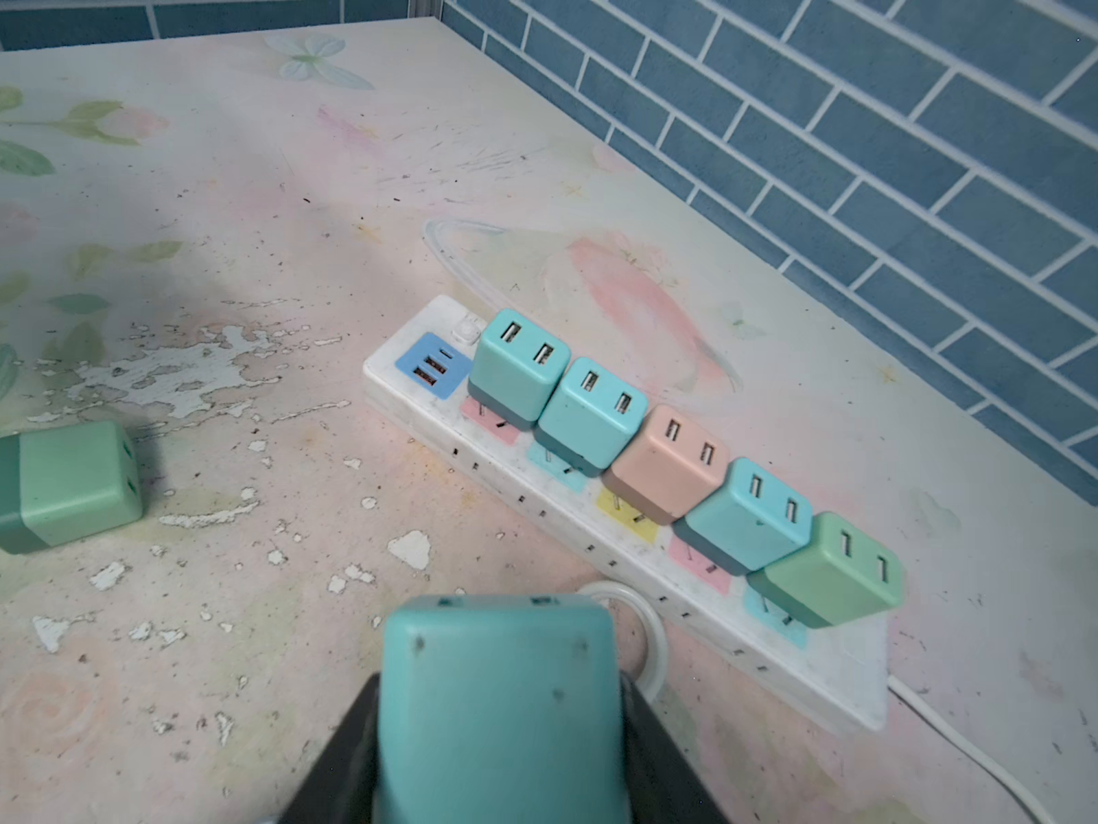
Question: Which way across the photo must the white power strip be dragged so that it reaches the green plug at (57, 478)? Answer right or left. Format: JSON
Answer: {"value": "left"}

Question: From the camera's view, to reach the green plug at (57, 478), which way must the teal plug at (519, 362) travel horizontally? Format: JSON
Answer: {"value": "left"}

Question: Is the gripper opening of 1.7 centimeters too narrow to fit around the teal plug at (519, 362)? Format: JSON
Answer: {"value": true}

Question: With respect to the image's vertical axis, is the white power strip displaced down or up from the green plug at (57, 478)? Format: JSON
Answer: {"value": "down"}

